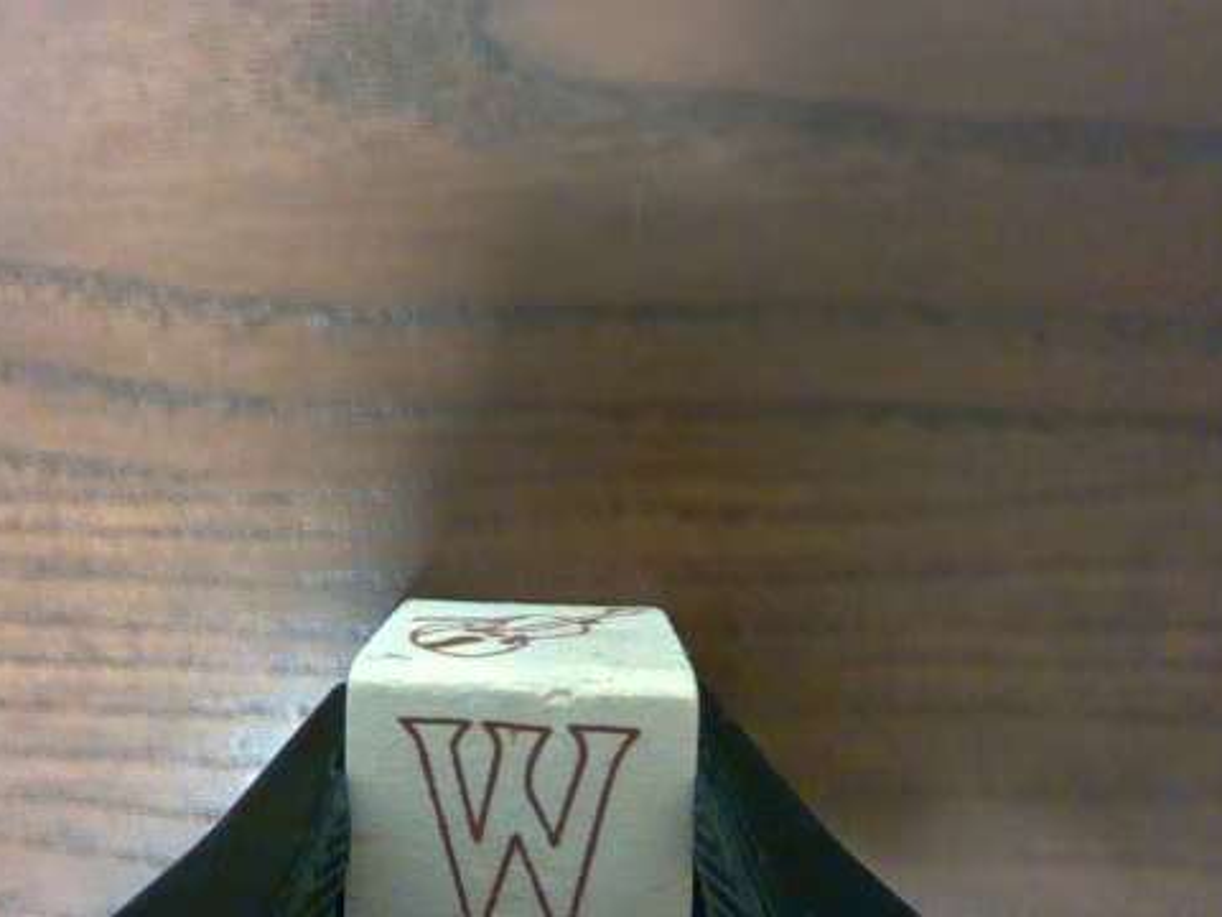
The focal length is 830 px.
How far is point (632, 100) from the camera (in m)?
0.10
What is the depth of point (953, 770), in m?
0.10
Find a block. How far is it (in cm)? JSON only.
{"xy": [523, 704], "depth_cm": 7.8}
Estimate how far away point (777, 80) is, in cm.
9.6
